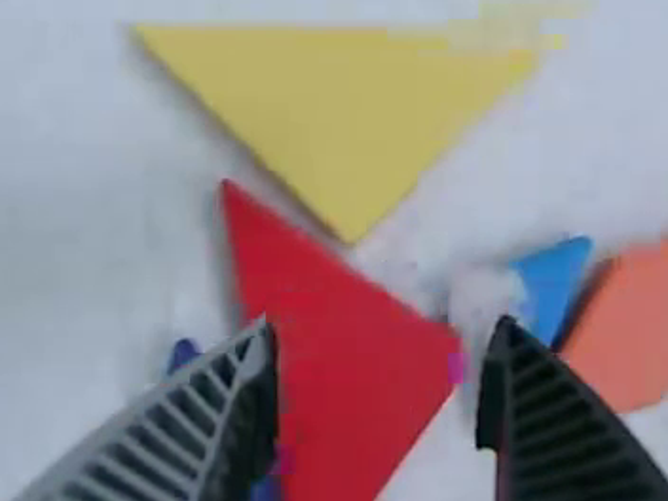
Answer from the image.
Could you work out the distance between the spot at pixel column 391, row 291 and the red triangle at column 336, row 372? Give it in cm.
about 2.3 cm
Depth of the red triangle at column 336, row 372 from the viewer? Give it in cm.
about 18.9 cm
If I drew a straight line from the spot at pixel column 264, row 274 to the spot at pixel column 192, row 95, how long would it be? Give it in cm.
about 4.5 cm
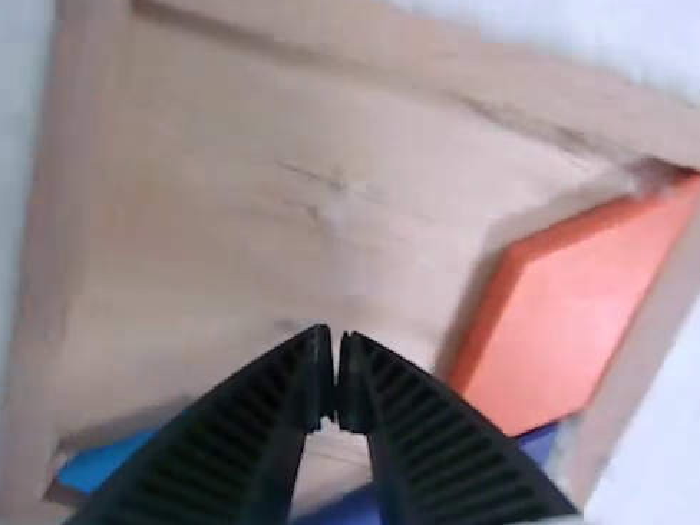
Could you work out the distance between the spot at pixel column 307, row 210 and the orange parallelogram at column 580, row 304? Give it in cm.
about 5.0 cm
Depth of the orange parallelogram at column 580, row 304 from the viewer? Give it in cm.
about 11.0 cm
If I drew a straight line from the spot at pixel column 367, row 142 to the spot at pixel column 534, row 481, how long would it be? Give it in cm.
about 5.9 cm
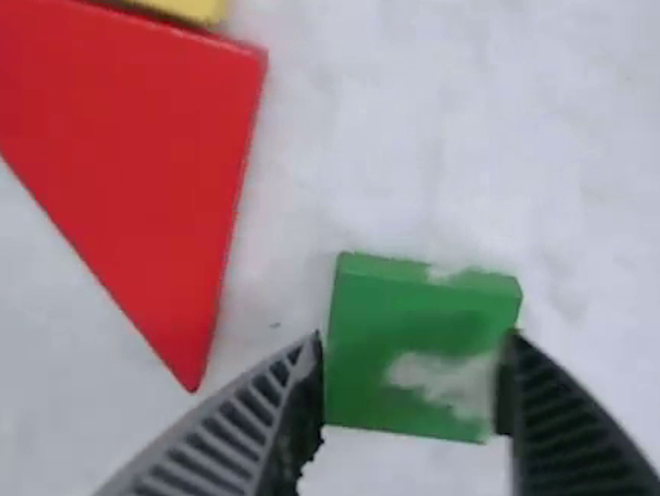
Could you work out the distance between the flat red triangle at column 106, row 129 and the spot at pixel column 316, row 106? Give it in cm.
about 3.6 cm
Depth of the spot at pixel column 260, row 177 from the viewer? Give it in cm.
about 13.2 cm
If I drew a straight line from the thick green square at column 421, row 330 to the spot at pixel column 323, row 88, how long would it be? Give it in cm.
about 4.7 cm
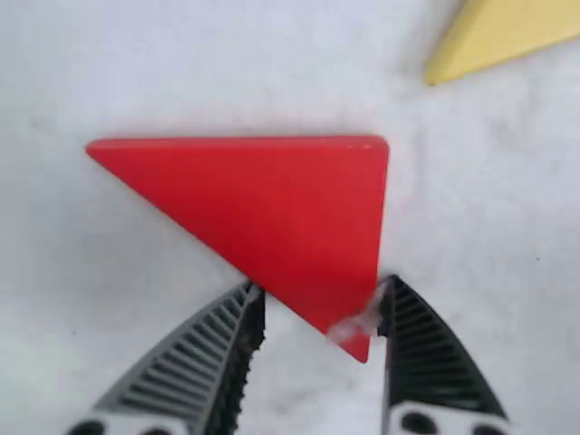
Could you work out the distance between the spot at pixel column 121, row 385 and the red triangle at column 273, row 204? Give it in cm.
about 5.1 cm
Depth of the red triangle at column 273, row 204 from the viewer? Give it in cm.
about 10.0 cm
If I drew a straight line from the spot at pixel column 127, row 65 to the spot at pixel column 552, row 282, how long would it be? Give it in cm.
about 12.3 cm
